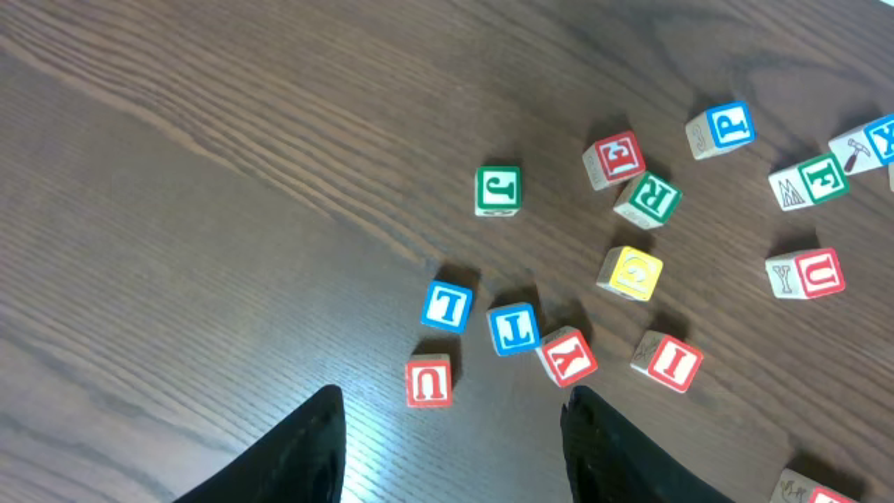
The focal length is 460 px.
### Is the width of the blue block at 449,299 smaller than 2 inches?
a) No
b) Yes
b

### If the cube at 721,127 had to go to where the blue block at 449,299 is, what would the move be in the camera's left/right, up/down and forward/back directions?
a) 7.6 inches to the right, 4.7 inches up, 0.4 inches back
b) 7.6 inches to the left, 4.7 inches down, 0.4 inches back
c) 7.6 inches to the left, 4.7 inches up, 0.4 inches back
d) 7.6 inches to the right, 4.7 inches down, 0.4 inches back
b

